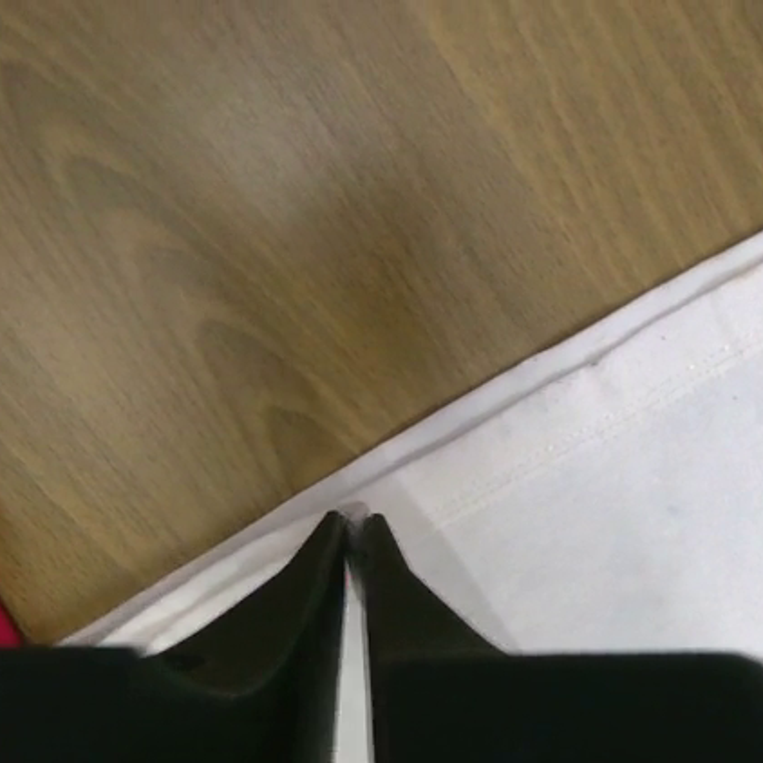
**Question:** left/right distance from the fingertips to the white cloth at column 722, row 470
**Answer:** right 96 mm

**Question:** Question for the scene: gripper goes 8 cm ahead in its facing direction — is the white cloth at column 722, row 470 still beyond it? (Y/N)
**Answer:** N

